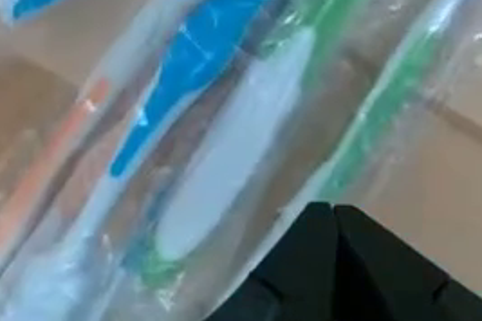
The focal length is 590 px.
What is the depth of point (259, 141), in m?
0.141
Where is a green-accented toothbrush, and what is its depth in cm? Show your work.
Position in the image: (300, 45)
Opposite edges: (278, 21), (333, 56)
Size in pixels = sqrt((333 - 278)^2 + (56 - 21)^2) = 65 px
Actual size: about 1.6 cm
Distance from the camera = focal length * actual size / size in pixels = 590 * 1.6 / 65 = 14.5 cm
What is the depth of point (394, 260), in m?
0.080
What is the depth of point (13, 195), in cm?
15.7
